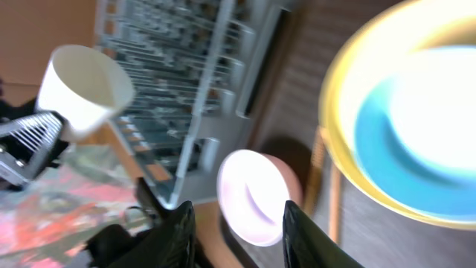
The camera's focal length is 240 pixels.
TCP correction for the yellow plate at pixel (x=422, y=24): Right by 6 inches, up by 3 inches
the light blue bowl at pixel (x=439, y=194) left/right of gripper: Right
